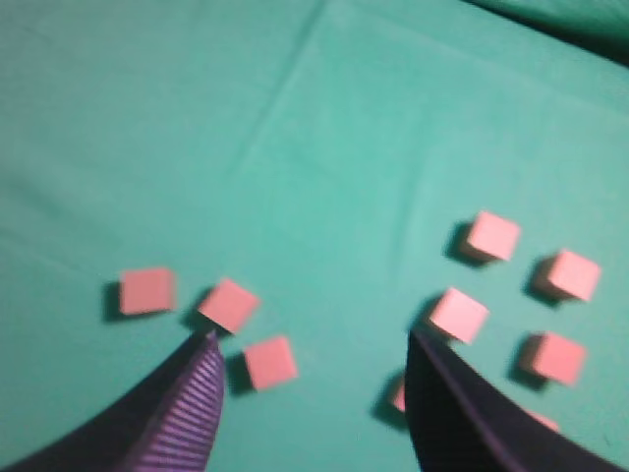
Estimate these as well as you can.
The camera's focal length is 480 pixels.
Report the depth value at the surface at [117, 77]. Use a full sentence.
The surface at [117, 77] appears at a camera distance of 428 millimetres.
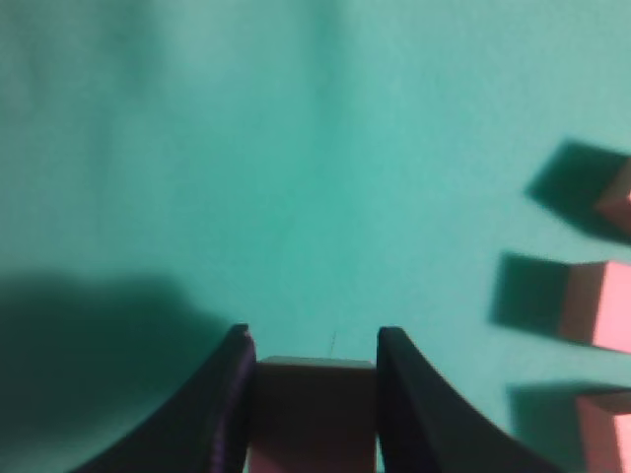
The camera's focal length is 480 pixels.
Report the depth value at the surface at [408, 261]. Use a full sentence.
The surface at [408, 261] appears at a camera distance of 205 millimetres.
